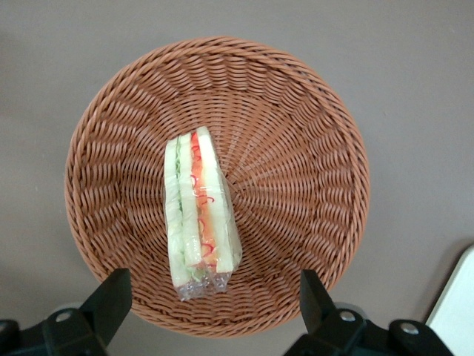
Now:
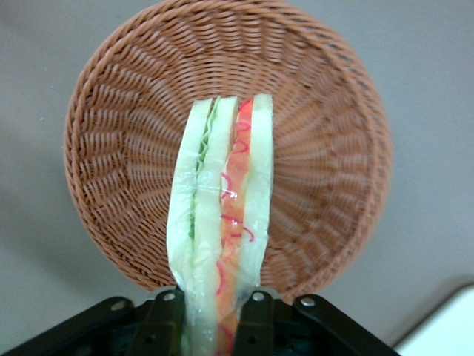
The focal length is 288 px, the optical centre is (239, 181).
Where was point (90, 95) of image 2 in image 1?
[84, 153]
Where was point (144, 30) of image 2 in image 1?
[124, 85]
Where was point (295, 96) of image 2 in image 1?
[268, 114]
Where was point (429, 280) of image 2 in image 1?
[432, 252]
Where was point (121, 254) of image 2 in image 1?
[139, 299]
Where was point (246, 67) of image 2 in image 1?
[219, 100]
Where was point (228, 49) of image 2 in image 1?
[200, 88]
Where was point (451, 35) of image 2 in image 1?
[380, 39]
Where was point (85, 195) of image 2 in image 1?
[94, 248]
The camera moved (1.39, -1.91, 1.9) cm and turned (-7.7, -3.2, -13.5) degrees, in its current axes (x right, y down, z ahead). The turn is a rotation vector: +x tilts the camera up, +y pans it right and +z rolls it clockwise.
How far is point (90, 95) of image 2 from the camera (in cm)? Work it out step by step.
Match in image 1: (84, 153)
Lens distortion: small
Corrected for the turn = (84, 153) rotated by (7.7, 3.2, 13.5) degrees = (115, 81)
Shift in x = 115 - 90 = 25 px
Pixels from centre = 115 - 239 = -124 px
Depth = (focal length · move right - pixels from centre · move ahead) / shift = (288 · 1.39 - (-124) · 1.9) / 25 = (400.32 - (-235.6)) / 25 = 635.92 / 25 = 25.4 cm
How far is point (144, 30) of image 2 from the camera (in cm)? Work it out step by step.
Match in image 1: (124, 85)
Lens distortion: small
Corrected for the turn = (124, 85) rotated by (7.7, 3.2, 13.5) degrees = (167, 18)
Shift in x = 167 - 144 = 23 px
Pixels from centre = 167 - 239 = -72 px
Depth = (focal length · move right - pixels from centre · move ahead) / shift = (288 · 1.39 - (-72) · 1.9) / 23 = (400.32 - (-136.8)) / 23 = 537.12 / 23 = 23.4 cm
